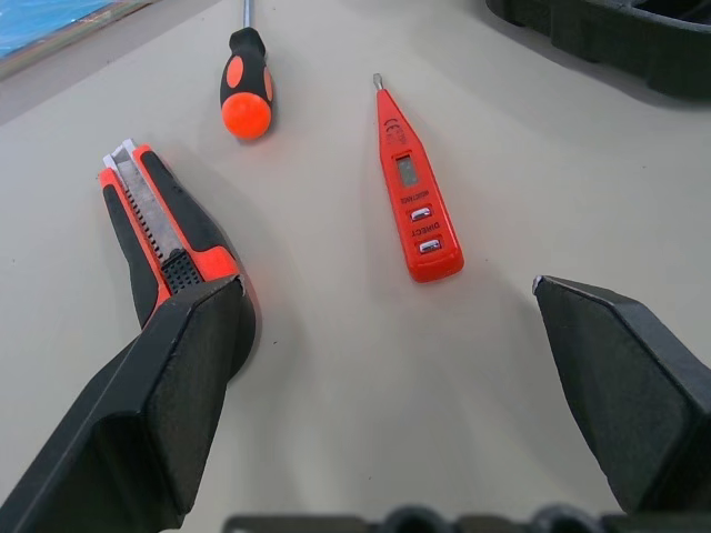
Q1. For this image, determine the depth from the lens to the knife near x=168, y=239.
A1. 16.0 cm

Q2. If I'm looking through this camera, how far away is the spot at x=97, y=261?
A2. 17.0 cm

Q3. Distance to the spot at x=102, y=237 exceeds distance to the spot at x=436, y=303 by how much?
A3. 5.0 cm

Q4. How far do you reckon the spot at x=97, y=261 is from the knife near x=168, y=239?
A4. 3.5 cm

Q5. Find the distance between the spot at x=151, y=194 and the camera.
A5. 17.8 cm

